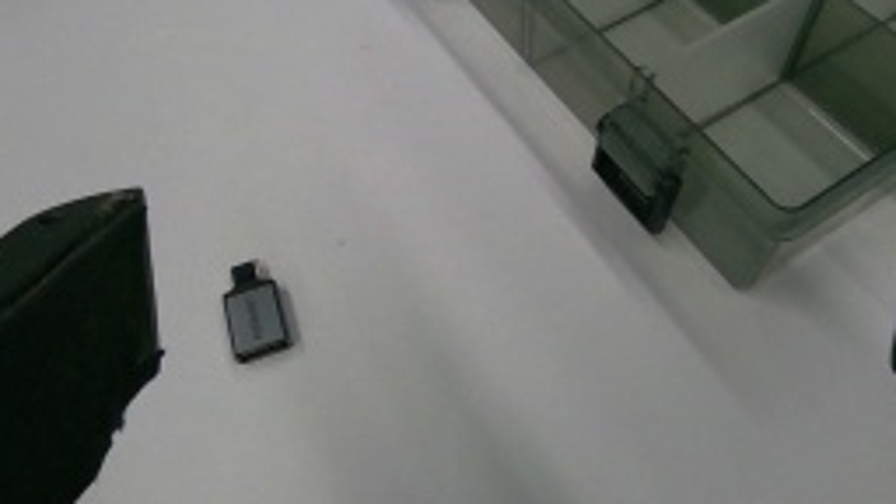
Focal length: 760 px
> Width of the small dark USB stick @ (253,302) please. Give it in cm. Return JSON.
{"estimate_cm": 1.5}
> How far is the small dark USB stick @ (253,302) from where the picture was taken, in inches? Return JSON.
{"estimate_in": 7.7}
